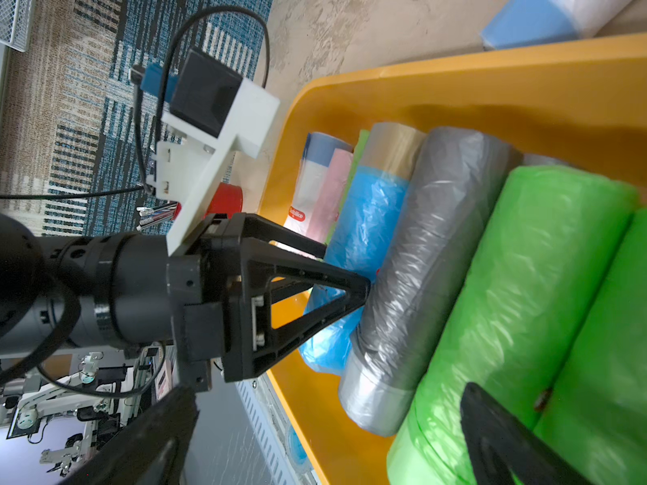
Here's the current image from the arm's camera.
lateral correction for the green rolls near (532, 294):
0.073 meters to the right.
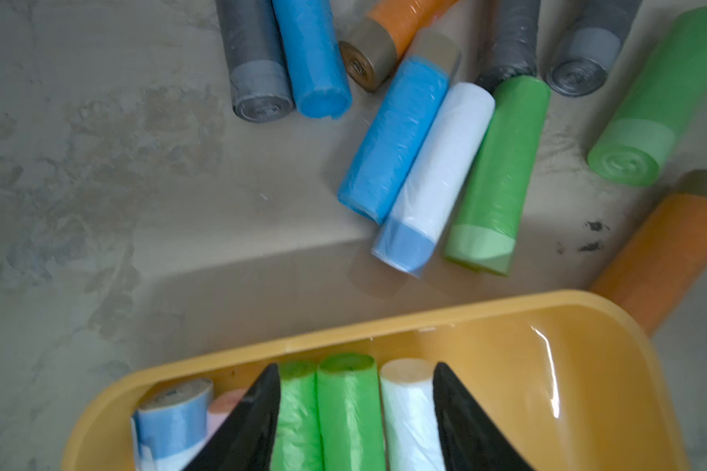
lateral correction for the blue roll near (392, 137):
0.026 meters to the right.
